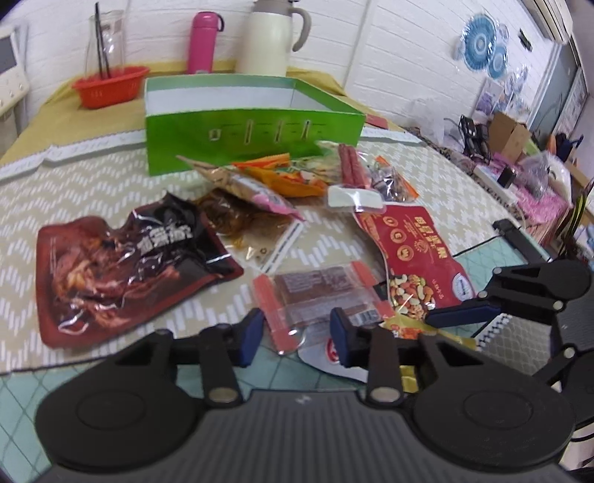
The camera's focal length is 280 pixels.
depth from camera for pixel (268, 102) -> Maybe 0.47m.
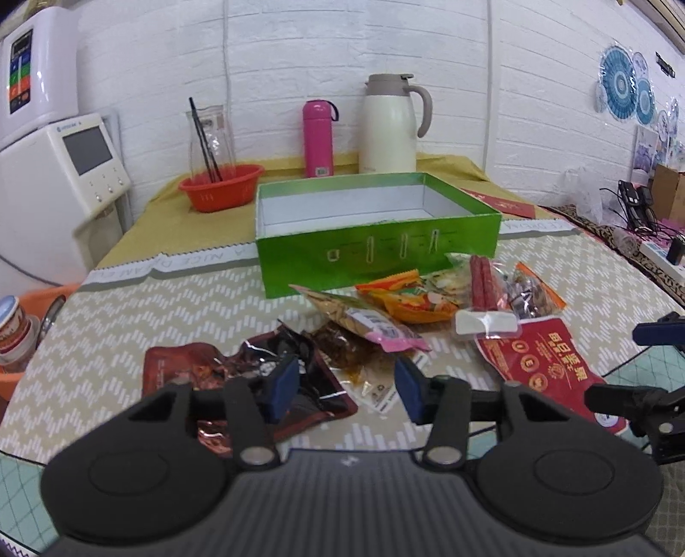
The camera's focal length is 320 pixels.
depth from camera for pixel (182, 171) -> Maybe 0.66m.
